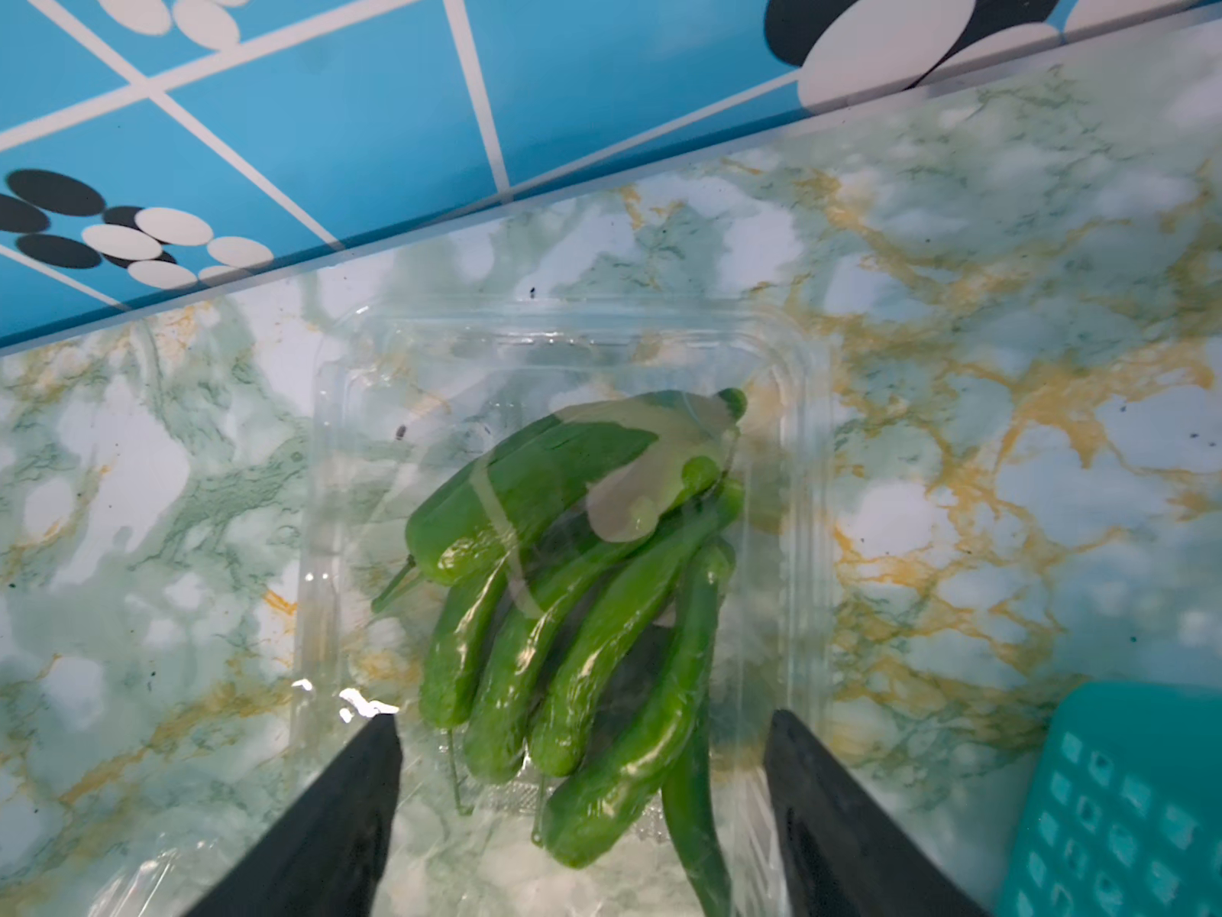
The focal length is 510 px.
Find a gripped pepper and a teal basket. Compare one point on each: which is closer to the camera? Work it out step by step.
Gripped pepper: at (450, 670), depth ≈ 15.0 cm
Teal basket: at (1148, 816), depth ≈ 10.5 cm
Comparison: 10.5 < 15.0
Answer: teal basket
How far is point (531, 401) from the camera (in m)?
0.189
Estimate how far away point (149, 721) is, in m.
0.205
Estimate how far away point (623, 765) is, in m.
0.138
